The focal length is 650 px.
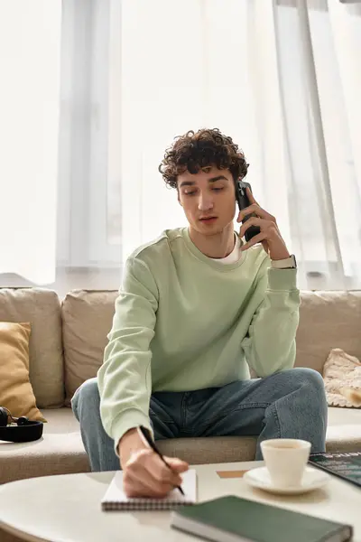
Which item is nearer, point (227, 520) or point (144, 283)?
point (227, 520)

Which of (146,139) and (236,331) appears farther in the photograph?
(146,139)

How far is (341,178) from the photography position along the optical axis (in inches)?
115

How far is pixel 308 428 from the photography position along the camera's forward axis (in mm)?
1438

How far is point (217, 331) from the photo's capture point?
167 cm

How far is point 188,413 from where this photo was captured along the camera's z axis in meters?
1.62

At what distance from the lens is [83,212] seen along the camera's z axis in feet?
8.71

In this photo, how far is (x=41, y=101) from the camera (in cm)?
265

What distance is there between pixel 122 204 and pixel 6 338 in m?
0.82

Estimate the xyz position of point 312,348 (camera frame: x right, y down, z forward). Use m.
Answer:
(0.51, 0.29, 2.49)

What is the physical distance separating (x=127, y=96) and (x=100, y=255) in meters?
0.68

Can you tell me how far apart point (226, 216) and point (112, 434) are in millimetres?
722

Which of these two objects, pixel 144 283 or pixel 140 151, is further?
pixel 140 151

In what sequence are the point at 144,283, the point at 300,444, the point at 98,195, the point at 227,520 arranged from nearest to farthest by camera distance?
1. the point at 227,520
2. the point at 300,444
3. the point at 144,283
4. the point at 98,195

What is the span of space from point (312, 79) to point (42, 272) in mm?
1491

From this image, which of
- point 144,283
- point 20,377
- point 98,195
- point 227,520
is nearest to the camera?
point 227,520

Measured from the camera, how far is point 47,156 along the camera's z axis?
2.63 metres

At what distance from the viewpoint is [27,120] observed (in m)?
2.62

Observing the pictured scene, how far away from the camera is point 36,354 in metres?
2.26

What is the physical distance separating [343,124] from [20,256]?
1549 mm

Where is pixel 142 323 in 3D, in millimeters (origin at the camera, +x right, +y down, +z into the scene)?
(-87, 119, 1474)

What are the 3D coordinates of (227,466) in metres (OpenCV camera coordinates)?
(0.09, 0.36, 1.19)

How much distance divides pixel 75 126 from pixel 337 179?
1175 mm
